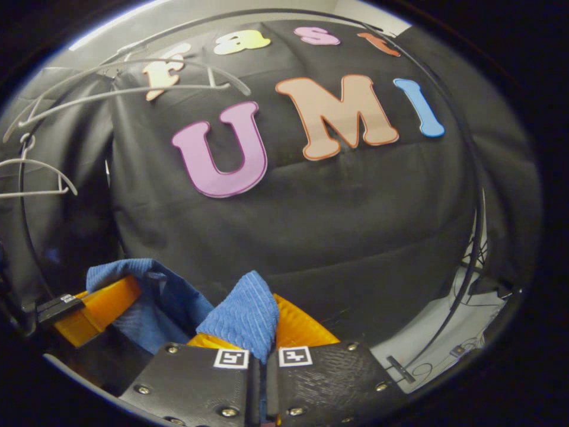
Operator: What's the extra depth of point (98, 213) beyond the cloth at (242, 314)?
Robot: 30.4cm.
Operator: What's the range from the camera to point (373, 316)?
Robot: 55.0cm.
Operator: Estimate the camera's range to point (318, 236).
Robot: 51.6cm.
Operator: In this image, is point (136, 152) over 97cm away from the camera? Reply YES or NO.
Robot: NO.
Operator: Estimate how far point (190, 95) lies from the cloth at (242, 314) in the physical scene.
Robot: 73.3cm.
